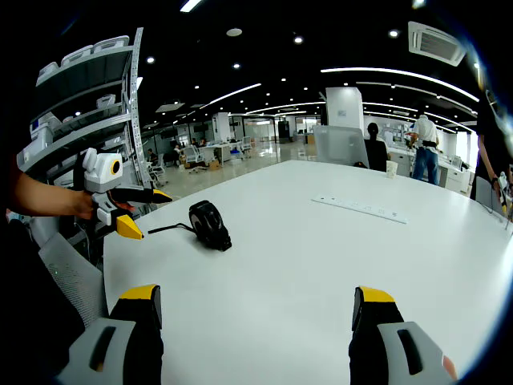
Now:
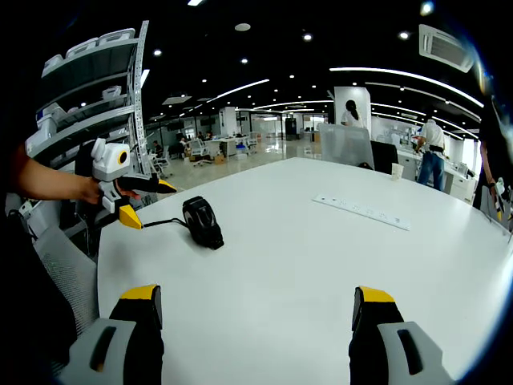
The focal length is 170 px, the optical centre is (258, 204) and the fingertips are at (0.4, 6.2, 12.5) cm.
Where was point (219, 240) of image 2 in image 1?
[227, 242]
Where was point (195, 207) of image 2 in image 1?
[203, 210]
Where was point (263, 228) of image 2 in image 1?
[267, 228]
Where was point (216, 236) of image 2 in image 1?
[224, 238]
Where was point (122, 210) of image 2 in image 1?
[119, 220]
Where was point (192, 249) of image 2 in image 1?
[200, 253]
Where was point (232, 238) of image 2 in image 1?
[238, 240]
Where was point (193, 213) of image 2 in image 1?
[201, 217]
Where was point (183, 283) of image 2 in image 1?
[189, 286]
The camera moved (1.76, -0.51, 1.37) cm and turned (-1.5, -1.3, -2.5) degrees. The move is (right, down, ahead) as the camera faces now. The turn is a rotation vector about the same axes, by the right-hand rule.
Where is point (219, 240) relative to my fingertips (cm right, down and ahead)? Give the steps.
Same point in image 1: (227, 242)
Lens distortion: small
Without the rotation = (227, 242) rotated by (1.5, 1.3, 2.5) degrees = (230, 236)
Shift in x = 230 - 219 = 11 px
Pixels from centre = 230 - 258 = -28 px
Depth = (focal length · move right - pixels from centre · move ahead) / shift = (170 · 1.76 - (-28) · 1.37) / 11 = (299.2 - (-38.36)) / 11 = 337.56 / 11 = 30.7 cm
Right of the camera ≈ -7.2 cm
Down from the camera ≈ 6.7 cm
Offset = (right, down, depth) - fingertips = (-7.2, 6.7, 30.7) - (0.4, 6.2, 12.5) = (-7.6, 0.5, 18.2) cm
Between the fingers? no
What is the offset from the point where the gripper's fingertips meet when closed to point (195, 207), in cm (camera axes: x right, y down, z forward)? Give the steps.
Same point in image 1: (203, 210)
Lens distortion: too large to triangulate
Estimated depth ≈ 30.6 cm
Right of the camera ≈ -11.8 cm
Down from the camera ≈ 0.5 cm
Offset = (right, down, depth) - fingertips = (-11.8, 0.5, 30.6) - (0.4, 6.2, 12.5) = (-12.2, -5.7, 18.1) cm
Between the fingers? no
